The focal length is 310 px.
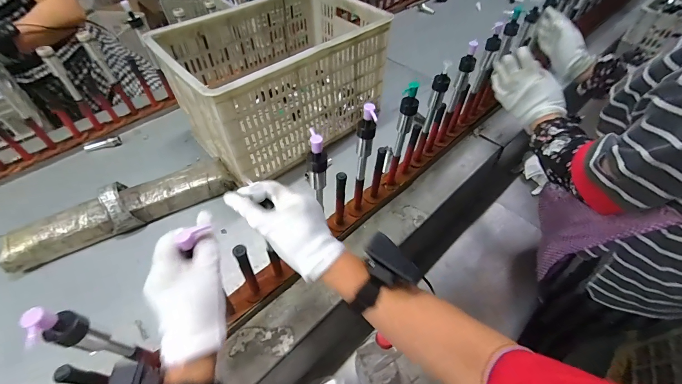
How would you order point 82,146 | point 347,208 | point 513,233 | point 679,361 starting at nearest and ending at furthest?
point 347,208, point 82,146, point 513,233, point 679,361

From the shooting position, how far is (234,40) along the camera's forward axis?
3.227ft

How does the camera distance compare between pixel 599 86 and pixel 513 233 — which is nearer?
pixel 599 86

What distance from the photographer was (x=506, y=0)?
1.441m

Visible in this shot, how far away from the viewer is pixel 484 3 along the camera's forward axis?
143.9cm

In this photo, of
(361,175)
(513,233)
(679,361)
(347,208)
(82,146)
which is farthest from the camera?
(679,361)

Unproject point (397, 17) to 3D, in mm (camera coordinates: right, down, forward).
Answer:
(255, -791, 1401)

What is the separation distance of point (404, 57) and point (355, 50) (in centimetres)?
86.3

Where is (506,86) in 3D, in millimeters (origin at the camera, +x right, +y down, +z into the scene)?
(353, -226, 660)

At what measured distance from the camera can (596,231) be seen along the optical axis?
0.576 m

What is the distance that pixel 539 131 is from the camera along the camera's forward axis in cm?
58.3

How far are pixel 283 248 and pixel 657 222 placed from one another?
0.602 meters

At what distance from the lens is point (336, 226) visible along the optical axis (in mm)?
615

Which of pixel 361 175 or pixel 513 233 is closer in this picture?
pixel 361 175

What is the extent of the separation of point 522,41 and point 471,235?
548 mm

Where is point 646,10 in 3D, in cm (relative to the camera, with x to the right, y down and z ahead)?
(129.8, -77.1, 131.3)

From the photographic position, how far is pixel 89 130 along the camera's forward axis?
2.566 ft

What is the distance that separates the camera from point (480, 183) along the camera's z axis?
2.719 feet

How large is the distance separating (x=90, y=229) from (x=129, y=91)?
24.11 inches

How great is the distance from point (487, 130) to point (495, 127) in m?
0.022

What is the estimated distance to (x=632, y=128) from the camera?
1.316 feet

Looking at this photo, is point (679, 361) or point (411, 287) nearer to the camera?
point (411, 287)

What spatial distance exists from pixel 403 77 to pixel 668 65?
2.388 feet
